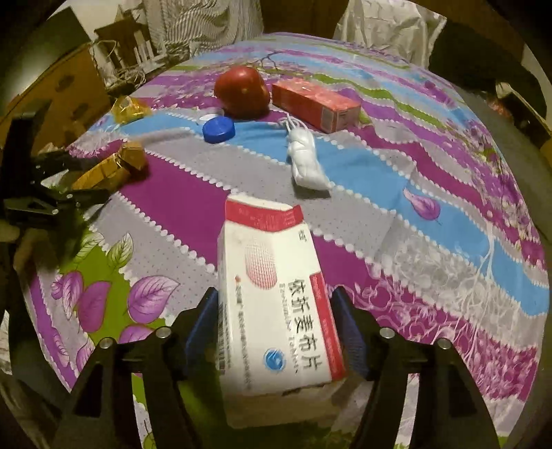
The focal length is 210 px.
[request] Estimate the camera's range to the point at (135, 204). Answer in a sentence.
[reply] It's 17.1 cm away.
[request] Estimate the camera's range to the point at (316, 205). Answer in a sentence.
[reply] It's 17.0 cm away.
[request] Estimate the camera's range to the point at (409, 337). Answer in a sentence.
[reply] It's 11.6 cm away.
